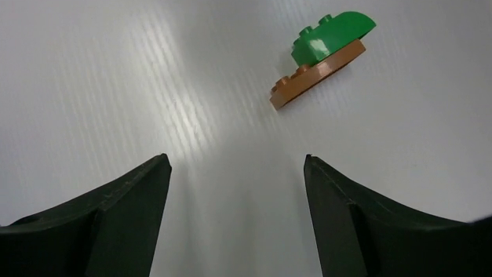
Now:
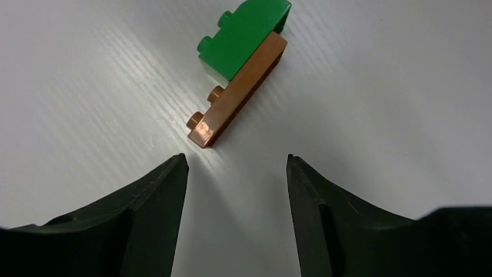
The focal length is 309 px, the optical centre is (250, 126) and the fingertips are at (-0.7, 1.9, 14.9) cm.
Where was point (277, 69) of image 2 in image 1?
[342, 71]
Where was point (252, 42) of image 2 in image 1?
[340, 41]
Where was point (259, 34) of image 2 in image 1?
[347, 37]
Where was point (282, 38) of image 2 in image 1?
[362, 45]
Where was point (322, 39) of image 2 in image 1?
[385, 56]
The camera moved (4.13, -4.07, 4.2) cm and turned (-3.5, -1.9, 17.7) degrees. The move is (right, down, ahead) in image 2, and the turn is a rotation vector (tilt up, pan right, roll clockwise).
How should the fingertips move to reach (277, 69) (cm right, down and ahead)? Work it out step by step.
Same point in image 1: (342, 71)
Lens distortion: small
Corrected for the turn = (342, 71) rotated by (3.5, 1.9, -17.7) degrees = (330, 23)
Disparity in x = 330 − 277 = 53 px
Pixels from centre = 330 − 250 = 80 px
Depth = (focal length × move right − pixels from centre × move ahead) / disparity = (309 × 4.13 − 80 × 4.2) / 53 = (1276.17 − 336) / 53 = 940.17 / 53 = 17.7 cm
Right of the camera = (x − centre x) × depth / focal length = (277 − 250) × 17.7 / 309 = 1.5 cm
Down from the camera = (y − centre y) × depth / focal length = (69 − 126) × 17.7 / 309 = -3.3 cm
From the fingertips = (right, down, depth) − fingertips = (1.5, -3.3, 17.7) − (-0.7, 1.9, 14.9) = (2.2, -5.2, 2.8) cm
Between the fingers? no
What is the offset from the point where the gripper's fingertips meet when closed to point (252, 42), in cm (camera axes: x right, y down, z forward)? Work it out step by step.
Same point in image 1: (340, 41)
Lens distortion: small
Corrected for the turn = (340, 41) rotated by (3.5, 1.9, -17.7) degrees = (319, -6)
Disparity in x = 319 − 252 = 67 px
Pixels from centre = 319 − 250 = 69 px
Depth = (focal length × move right − pixels from centre × move ahead) / disparity = (309 × 4.13 − 69 × 4.2) / 67 = (1276.17 − 289.8) / 67 = 986.37 / 67 = 14.7 cm
Right of the camera = (x − centre x) × depth / focal length = (252 − 250) × 14.7 / 309 = 0.1 cm
Down from the camera = (y − centre y) × depth / focal length = (42 − 126) × 14.7 / 309 = -4.0 cm
From the fingertips = (right, down, depth) − fingertips = (0.1, -4.0, 14.7) − (-0.7, 1.9, 14.9) = (0.8, -5.9, -0.2) cm
Between the fingers? no
